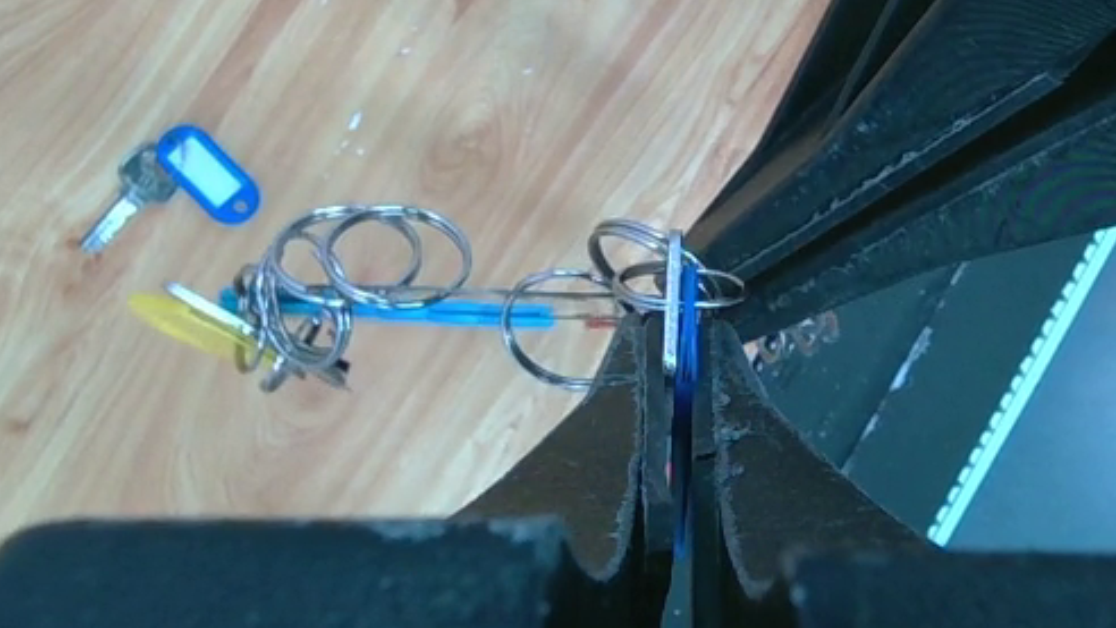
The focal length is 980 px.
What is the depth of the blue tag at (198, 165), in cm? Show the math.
True size ≈ 4.8 cm
Endpoints: (166, 133), (250, 217)
Size in pixels = √((250 - 166)² + (217 - 133)²) = 119 px
Distance from the camera = focal length · true size / size in pixels = 980 · 4.8 / 119 = 39.5 cm
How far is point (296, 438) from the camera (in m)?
0.43
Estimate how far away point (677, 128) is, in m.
0.46
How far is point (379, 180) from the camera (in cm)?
43.3
